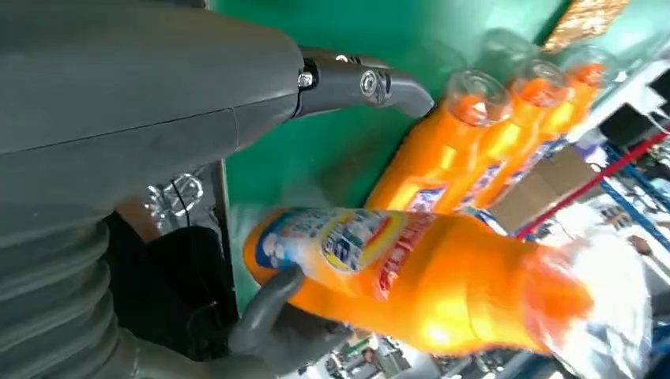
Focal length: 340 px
The surface at x=547, y=45 lies at a distance from the surface at x=629, y=65 of about 37.5 cm.
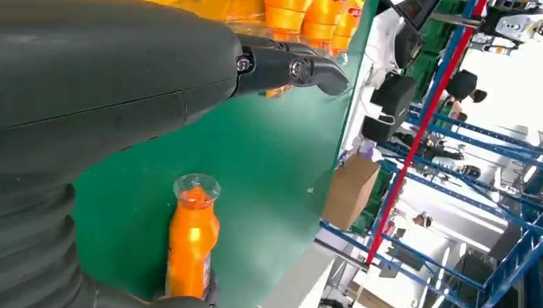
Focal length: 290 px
The surface at x=211, y=175 lies at a distance from the surface at x=133, y=153 of about 14.8 cm.
